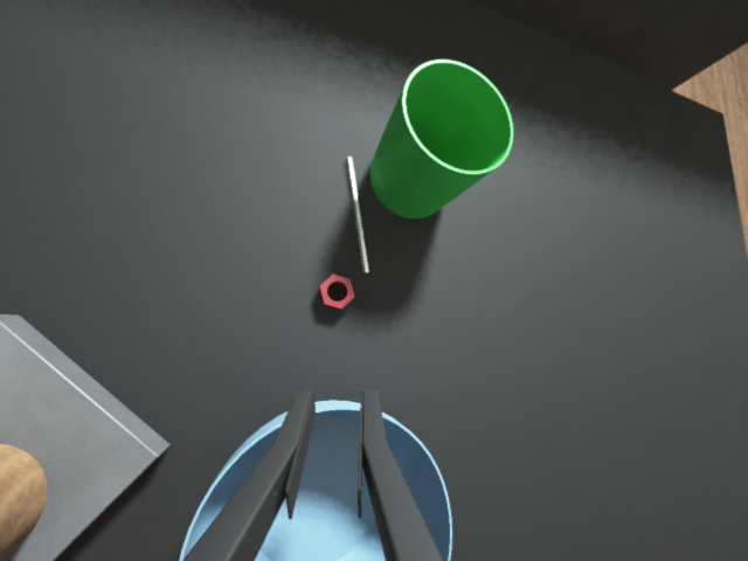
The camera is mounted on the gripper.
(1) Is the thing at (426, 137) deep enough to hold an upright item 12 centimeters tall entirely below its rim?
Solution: no
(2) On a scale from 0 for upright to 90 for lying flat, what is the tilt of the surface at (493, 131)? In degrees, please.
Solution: 0
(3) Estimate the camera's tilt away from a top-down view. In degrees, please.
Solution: 19
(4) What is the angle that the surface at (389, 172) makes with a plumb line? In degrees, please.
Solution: 2
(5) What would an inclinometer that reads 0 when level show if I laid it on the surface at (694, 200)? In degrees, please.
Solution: 0
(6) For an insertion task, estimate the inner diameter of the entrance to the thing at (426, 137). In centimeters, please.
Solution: 6
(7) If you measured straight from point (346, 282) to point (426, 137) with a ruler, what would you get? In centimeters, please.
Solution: 12
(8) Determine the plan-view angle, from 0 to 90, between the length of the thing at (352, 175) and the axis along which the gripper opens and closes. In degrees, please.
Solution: 81
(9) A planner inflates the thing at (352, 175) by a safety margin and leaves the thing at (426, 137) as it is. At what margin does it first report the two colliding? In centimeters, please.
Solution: 1
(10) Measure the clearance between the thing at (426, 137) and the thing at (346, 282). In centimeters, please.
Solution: 6
